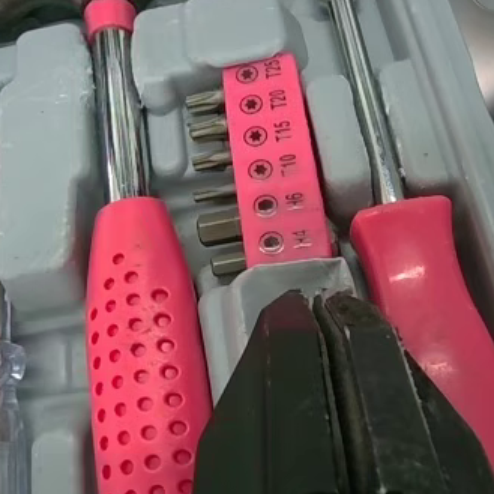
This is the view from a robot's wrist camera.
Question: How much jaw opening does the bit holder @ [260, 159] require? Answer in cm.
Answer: 1.6 centimetres

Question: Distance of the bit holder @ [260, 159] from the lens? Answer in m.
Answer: 0.117 metres

